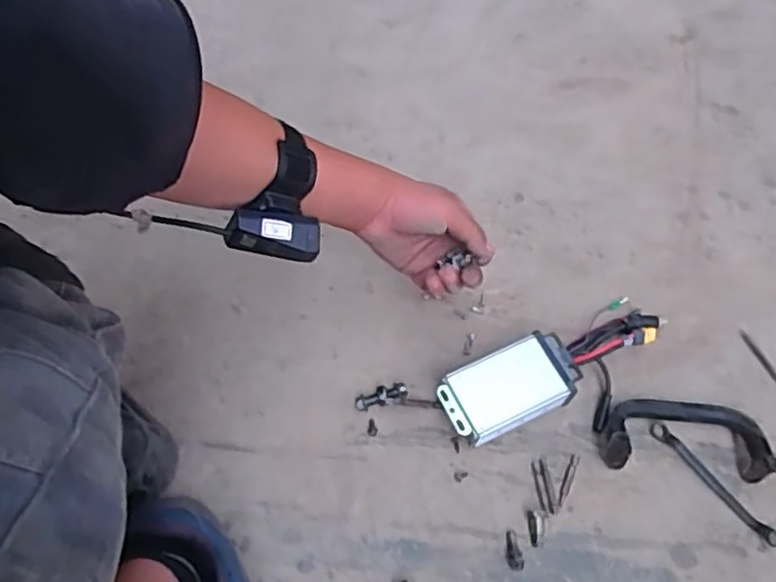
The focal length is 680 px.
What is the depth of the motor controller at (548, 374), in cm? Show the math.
Edge pixels: (445, 419), (656, 316)
Real span ≈ 22.4 cm
Span in pixels = √((656 − 445)² + (419 − 316)²) = 235 px
Distance from the camera = focal length × real span / span in pixels = 680 × 22.4 / 235 = 64.8 cm
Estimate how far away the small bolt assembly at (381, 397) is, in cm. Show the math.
Edge pixels: (354, 401), (408, 391)
Real span ≈ 5.3 cm
Span in pixels = √((408 − 354)² + (401 − 391)²) = 55 px
Distance from the camera = focal length × real span / span in pixels = 680 × 5.3 / 55 = 65.5 cm
